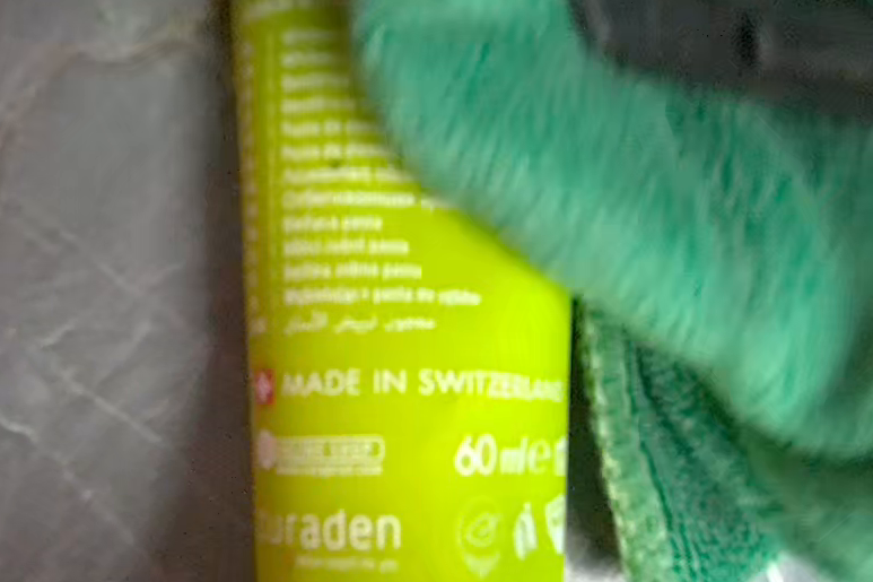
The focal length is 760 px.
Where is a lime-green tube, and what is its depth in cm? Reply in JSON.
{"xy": [410, 336], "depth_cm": 7.4}
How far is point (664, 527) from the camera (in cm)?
9.6
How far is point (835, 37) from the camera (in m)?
0.066
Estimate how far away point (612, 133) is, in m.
0.073
